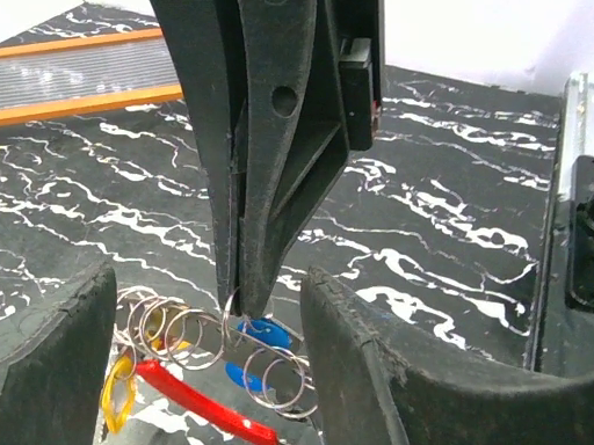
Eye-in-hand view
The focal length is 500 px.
less depth (pixel (187, 199) vs pixel (22, 320)) = pixel (22, 320)
closest between pixel (497, 379) and pixel (412, 304) = pixel (497, 379)
farther item, pixel (208, 20) vs pixel (581, 294) = pixel (581, 294)
depth to pixel (178, 209) (centimeters) = 42.2
pixel (412, 304) / pixel (22, 320) distance (centimeters) = 31.3
